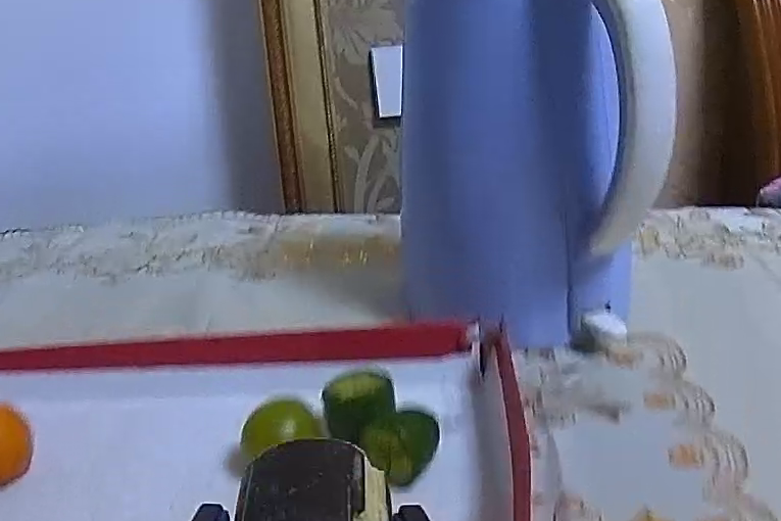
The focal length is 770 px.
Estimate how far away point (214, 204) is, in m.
1.07
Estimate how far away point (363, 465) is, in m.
0.14
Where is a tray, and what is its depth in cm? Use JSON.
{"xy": [134, 427], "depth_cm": 38.7}
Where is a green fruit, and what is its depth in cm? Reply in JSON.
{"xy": [360, 399], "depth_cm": 33.2}
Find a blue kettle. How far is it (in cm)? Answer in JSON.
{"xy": [536, 137], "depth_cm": 38.5}
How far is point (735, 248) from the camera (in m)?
0.54
